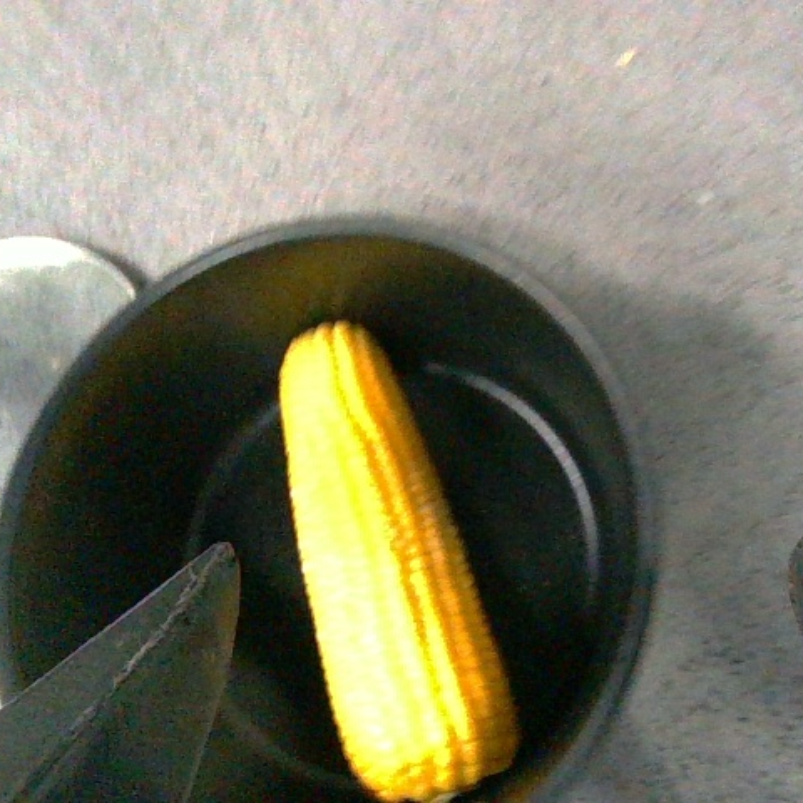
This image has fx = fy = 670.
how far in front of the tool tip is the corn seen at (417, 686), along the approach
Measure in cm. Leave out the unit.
3.9
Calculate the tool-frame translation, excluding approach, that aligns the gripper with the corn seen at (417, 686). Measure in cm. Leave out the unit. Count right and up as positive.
(-1.9, -8.1)
